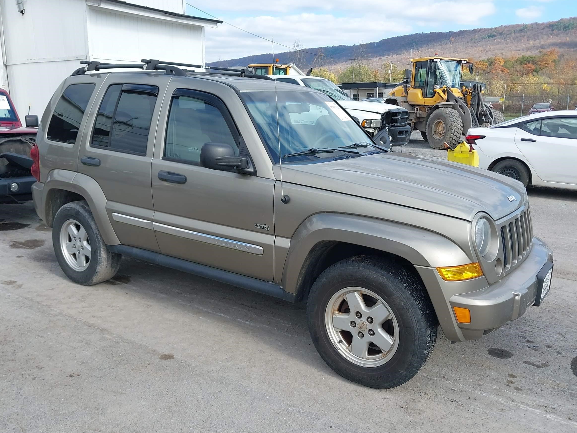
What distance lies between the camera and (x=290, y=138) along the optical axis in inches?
160

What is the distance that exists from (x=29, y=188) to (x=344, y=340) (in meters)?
5.45

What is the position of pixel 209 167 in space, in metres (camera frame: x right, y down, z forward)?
(-0.56, -0.35, 3.79)

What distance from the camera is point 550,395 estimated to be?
3.43 m

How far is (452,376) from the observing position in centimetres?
367

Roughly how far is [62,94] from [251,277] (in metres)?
2.85

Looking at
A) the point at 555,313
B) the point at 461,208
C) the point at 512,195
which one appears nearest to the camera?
the point at 461,208

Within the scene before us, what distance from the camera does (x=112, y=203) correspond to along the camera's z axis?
4.70 metres

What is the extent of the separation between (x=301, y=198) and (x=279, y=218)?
231 mm

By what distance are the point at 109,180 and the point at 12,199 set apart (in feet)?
11.1

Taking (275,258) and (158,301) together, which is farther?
(158,301)

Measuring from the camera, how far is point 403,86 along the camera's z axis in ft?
64.4

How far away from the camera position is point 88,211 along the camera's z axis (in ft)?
16.3

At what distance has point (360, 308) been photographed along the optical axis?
3.42 metres

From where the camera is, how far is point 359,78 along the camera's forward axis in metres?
55.7

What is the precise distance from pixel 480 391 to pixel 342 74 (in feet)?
189

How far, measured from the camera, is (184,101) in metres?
4.30

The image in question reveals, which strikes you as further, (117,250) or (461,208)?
(117,250)

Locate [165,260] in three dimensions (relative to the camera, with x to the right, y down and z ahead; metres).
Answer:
(-1.04, 0.37, 4.49)

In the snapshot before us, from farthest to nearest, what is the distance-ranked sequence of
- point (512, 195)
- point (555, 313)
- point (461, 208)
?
point (555, 313), point (512, 195), point (461, 208)

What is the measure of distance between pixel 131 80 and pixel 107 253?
1.60 metres

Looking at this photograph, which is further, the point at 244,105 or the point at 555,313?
the point at 555,313

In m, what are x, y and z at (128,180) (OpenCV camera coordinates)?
(-1.35, -0.30, 4.51)
